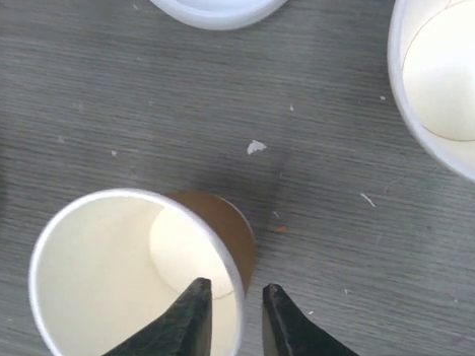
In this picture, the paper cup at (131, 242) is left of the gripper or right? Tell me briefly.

From what I can see, left.

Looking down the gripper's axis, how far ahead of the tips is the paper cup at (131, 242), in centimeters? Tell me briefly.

6.9 cm along the approach axis.

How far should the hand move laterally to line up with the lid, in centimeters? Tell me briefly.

Maybe 0.8 cm left.

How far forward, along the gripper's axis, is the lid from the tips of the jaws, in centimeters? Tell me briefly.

Estimated 12.3 cm.

